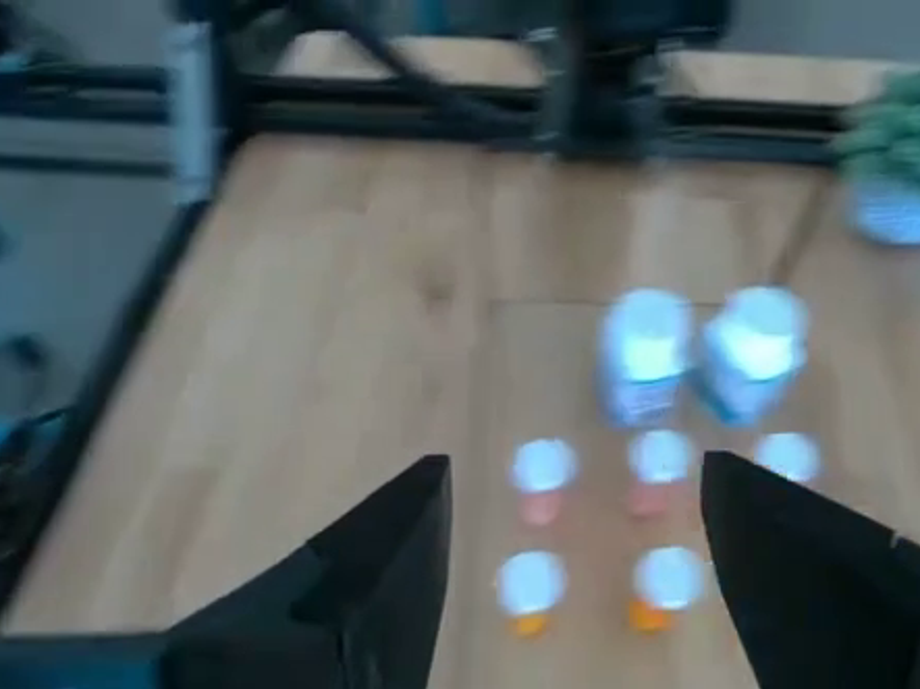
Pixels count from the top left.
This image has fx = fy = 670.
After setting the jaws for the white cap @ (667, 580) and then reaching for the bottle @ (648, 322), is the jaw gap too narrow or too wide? too narrow
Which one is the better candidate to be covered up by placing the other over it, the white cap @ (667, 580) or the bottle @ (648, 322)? the white cap
